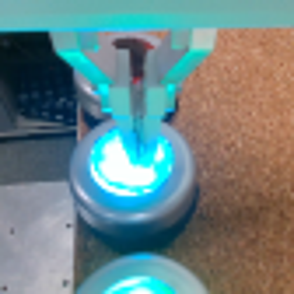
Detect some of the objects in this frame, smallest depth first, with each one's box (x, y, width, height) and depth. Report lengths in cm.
- round silver push light: [77, 256, 129, 38]; 15.8 cm
- round silver push light: [70, 122, 126, 120]; 17.4 cm
- metal plate: [0, 182, 74, 112]; 69.1 cm
- black laptop keyboard: [14, 63, 63, 63]; 193.0 cm

